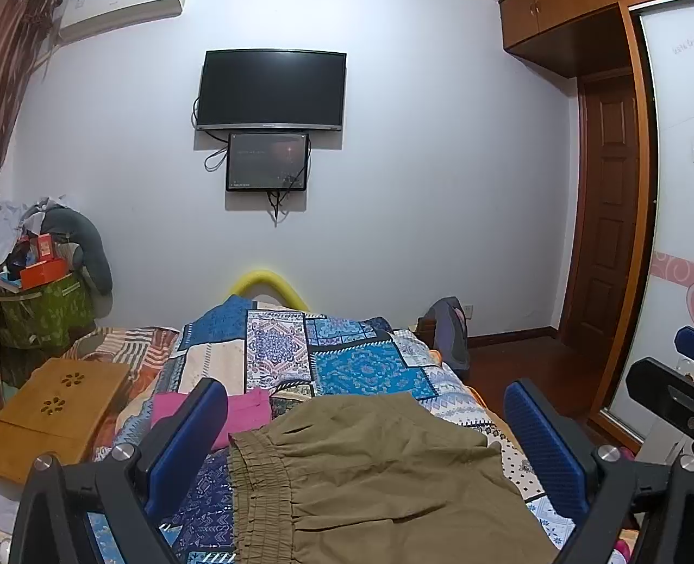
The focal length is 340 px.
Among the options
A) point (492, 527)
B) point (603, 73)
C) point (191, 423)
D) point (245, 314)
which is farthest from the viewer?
point (603, 73)

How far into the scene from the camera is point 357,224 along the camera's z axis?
1.77 meters

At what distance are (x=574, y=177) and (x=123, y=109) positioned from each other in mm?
2979

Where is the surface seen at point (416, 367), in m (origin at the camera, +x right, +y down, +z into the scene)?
(0.165, 0.207, 0.775)

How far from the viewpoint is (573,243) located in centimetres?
205.7

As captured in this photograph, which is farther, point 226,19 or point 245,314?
point 226,19

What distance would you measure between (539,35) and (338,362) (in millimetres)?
2080

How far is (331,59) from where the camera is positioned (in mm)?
1450

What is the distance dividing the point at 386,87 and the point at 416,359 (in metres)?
1.49

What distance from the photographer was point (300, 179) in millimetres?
1577

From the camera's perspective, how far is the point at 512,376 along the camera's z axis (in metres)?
1.77

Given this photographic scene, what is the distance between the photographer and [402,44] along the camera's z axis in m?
1.55

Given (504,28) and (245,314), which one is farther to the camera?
(504,28)

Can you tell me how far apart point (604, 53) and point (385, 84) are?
1.44 meters

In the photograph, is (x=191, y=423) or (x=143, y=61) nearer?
(x=191, y=423)

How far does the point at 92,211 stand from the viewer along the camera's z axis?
141.4 centimetres

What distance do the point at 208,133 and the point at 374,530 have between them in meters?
1.74

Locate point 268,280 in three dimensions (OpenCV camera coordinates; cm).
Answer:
(-41.1, -0.9, 171.1)

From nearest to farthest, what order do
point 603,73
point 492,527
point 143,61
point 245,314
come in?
1. point 492,527
2. point 245,314
3. point 143,61
4. point 603,73

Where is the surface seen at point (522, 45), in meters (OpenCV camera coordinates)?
(1.097, -1.530, 1.524)

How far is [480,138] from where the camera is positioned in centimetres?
179.7

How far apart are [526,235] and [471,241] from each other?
47.8 cm

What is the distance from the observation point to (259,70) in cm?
139.0
